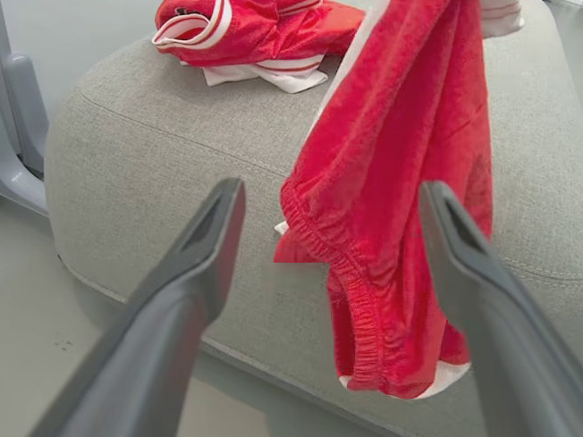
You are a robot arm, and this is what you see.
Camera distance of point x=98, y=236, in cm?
45.8 cm
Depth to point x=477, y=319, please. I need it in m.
0.080 m
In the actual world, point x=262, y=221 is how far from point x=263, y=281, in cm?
5.9 cm
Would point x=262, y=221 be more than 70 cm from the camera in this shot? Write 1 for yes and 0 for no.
0
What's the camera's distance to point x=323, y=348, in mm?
406 mm
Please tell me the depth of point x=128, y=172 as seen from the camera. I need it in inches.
15.8 in
